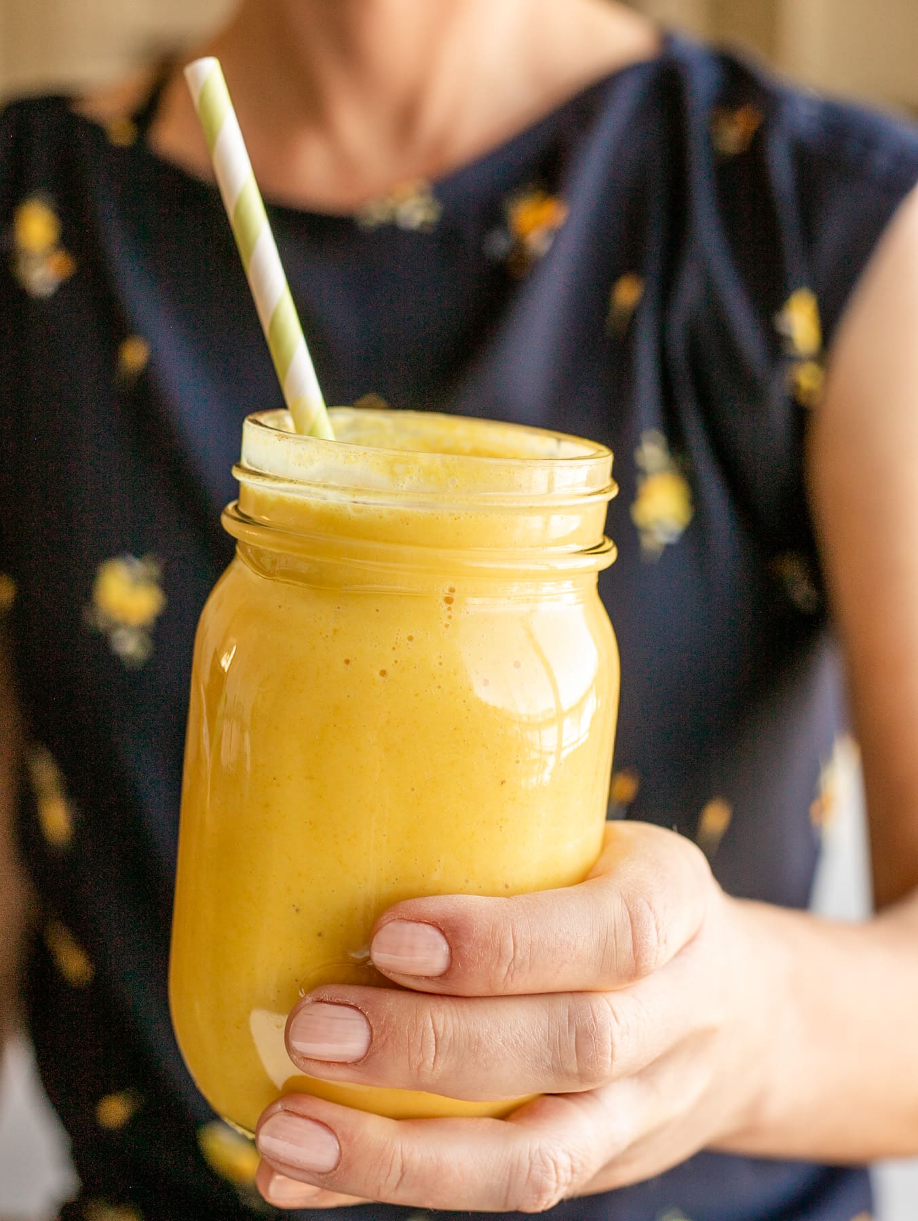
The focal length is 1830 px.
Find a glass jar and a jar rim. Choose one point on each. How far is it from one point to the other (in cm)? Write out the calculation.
Glass jar: at (385, 715), depth ~ 33.2 cm
Jar rim: at (426, 458), depth ~ 33.1 cm
Difference across the image ~ 4.7 cm
Depth difference = 33.2 - 33.1 = 0.1 cm
Distance = sqrt(difference across the image**2 + depth difference**2) = sqrt(4.7**2 + 0.1**2) = 4.7 cm
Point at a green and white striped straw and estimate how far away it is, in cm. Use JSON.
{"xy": [258, 248], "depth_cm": 34.7}
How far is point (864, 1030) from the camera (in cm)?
45.8
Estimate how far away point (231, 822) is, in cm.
34.6
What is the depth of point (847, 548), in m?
0.517
